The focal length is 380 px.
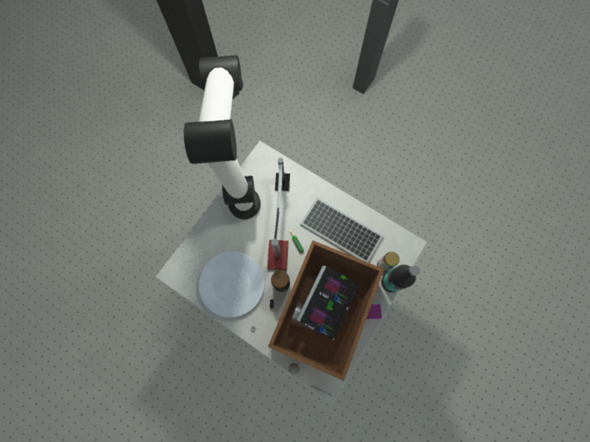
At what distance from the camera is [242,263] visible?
4.715ft

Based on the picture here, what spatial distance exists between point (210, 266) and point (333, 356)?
22.11 inches

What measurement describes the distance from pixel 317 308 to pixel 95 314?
1.462 meters

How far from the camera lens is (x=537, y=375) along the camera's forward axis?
6.562ft

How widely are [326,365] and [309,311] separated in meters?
0.233

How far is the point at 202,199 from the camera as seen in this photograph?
7.493 feet

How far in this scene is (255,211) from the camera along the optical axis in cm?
146.8

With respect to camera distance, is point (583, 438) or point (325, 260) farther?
point (583, 438)

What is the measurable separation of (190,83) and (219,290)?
5.463 feet

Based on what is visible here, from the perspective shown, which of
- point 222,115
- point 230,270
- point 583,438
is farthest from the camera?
point 583,438

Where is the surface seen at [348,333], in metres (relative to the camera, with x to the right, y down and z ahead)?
(0.194, 0.410, 1.370)

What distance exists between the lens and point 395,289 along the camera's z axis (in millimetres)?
1311

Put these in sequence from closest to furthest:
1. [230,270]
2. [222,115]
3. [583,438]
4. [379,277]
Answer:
[222,115]
[379,277]
[230,270]
[583,438]

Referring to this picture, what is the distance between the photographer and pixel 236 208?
147.1 centimetres

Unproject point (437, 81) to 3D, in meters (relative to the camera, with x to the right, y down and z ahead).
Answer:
(0.943, -0.928, 2.508)

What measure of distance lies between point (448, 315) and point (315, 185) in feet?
3.796

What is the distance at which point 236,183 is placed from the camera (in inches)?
45.35

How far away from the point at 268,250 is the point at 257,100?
4.526ft

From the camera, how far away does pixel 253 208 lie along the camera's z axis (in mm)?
1471

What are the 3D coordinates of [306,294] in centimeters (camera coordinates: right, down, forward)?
(4.2, 27.6, 140.9)

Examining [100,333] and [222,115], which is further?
[100,333]

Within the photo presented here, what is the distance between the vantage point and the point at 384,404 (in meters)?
1.963

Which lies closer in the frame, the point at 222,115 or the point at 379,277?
the point at 222,115
